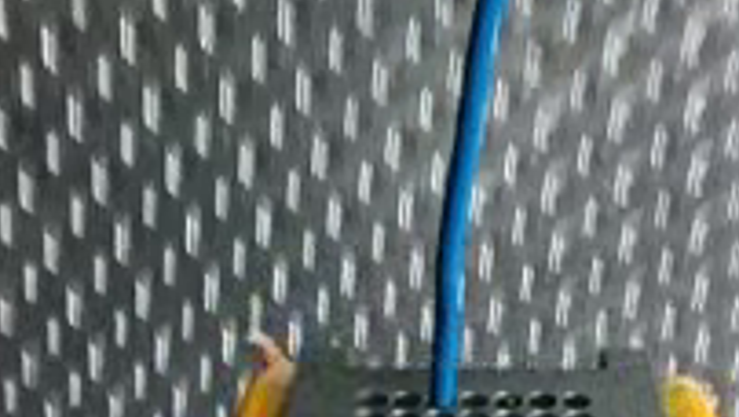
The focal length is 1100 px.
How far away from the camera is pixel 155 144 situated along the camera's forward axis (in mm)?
287

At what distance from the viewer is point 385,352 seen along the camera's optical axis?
0.316m

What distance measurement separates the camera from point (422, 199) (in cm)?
29.0

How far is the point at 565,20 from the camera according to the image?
0.867 feet

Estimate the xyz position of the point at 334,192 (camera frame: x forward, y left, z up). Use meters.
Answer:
(0.290, 0.009, 0.004)

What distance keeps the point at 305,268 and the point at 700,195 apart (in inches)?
4.25

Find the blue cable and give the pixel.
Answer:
(459, 199)

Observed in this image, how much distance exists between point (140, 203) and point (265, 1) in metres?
0.066

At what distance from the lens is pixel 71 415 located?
0.332 m

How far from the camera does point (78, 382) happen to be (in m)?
0.324

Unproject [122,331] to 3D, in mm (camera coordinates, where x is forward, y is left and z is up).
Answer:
(315, 69, -35)

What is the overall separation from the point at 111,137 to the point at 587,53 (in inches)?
4.80

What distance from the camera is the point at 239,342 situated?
0.317 m

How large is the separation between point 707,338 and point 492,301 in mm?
63

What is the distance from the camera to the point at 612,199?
0.939 ft
